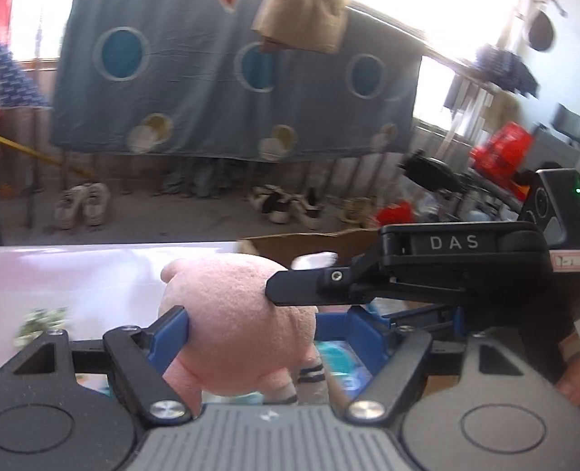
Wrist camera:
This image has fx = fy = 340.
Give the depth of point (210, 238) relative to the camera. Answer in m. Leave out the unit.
1.32

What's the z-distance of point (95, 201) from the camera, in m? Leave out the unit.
1.18

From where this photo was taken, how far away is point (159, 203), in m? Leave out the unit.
1.43

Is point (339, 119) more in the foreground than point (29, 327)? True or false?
false

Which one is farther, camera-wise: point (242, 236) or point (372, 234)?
point (242, 236)

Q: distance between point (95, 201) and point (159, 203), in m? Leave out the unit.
0.31

